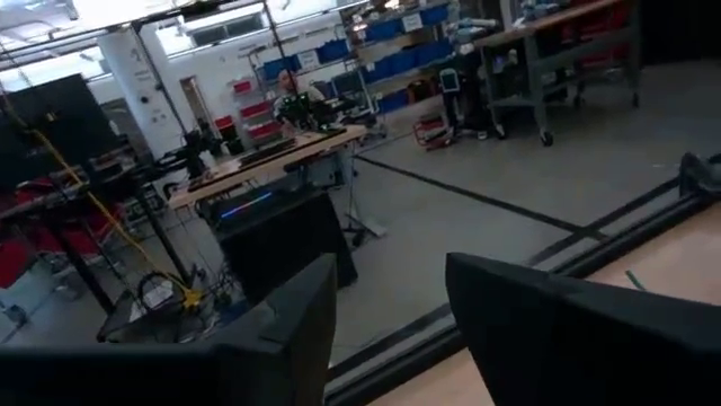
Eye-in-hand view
What's the camera depth reading for pixel (297, 158)? [metres] Just the number.
=> 2.01
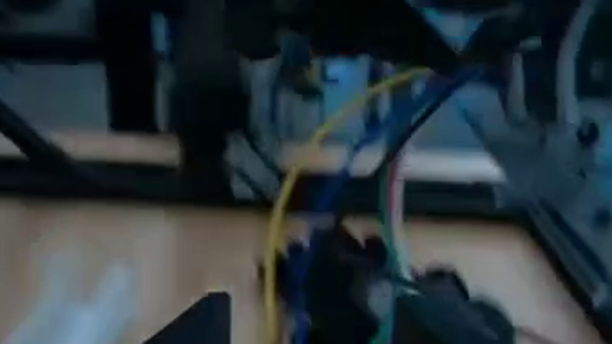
What's the camera depth reading for pixel (11, 191)? [metres] Just the number.
=> 0.63
